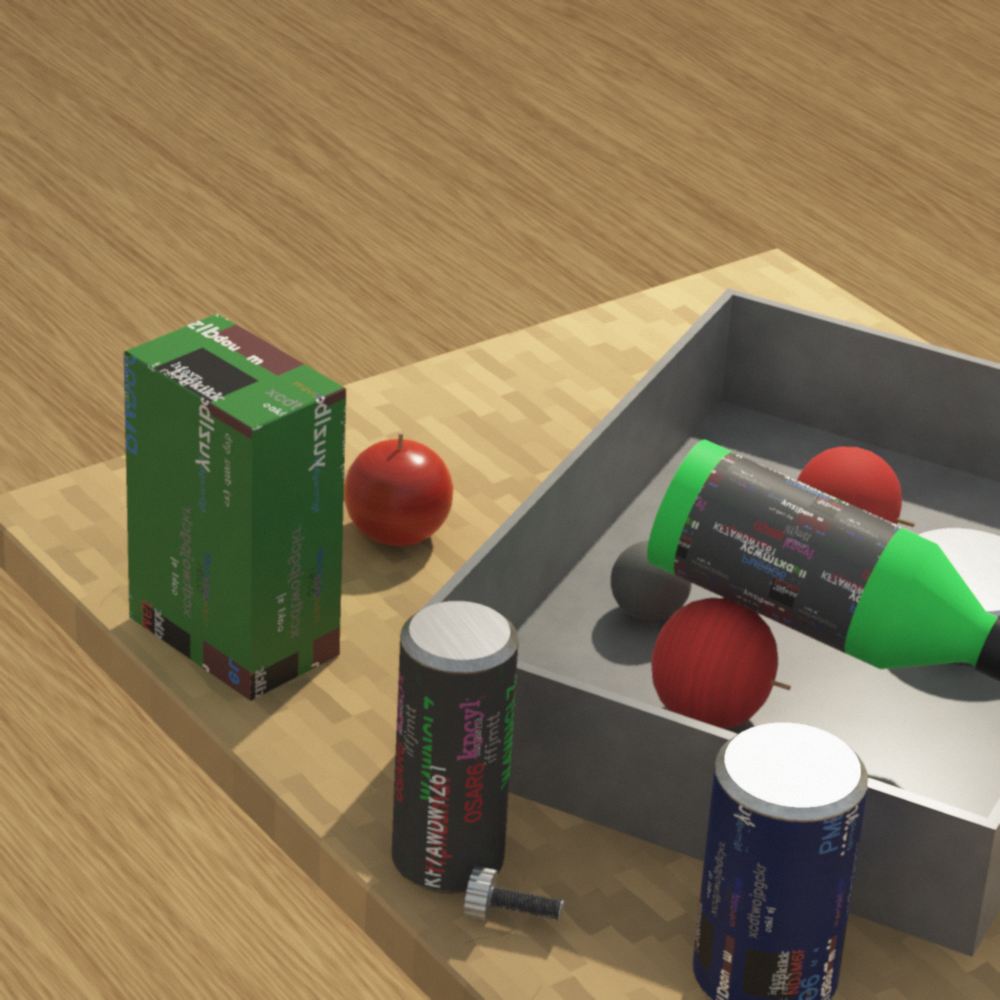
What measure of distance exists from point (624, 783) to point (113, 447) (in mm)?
1729

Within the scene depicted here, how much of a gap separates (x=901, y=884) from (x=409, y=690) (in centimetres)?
24.5

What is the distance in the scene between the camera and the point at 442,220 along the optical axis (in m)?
3.525

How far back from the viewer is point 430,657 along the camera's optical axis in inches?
51.44

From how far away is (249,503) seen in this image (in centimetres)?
142.9

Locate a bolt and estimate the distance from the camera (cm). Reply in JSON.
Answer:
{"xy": [502, 898], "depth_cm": 135.4}

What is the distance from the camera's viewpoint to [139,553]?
1.518 meters

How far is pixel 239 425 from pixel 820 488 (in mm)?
345

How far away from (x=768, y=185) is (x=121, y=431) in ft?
3.175

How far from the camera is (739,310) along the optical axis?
1.725 metres

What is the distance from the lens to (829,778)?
126.5 cm

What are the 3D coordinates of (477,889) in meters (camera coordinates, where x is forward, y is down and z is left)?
(1.348, 0.177, 0.010)

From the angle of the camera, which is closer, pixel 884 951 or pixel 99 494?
pixel 884 951

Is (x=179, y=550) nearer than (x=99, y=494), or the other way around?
(x=179, y=550)

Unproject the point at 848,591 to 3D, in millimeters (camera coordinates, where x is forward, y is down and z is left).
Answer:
(1421, 44, -167)

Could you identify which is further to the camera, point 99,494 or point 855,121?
point 855,121

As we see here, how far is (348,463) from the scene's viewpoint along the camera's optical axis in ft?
5.535

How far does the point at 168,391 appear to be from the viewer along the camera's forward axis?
1.445m
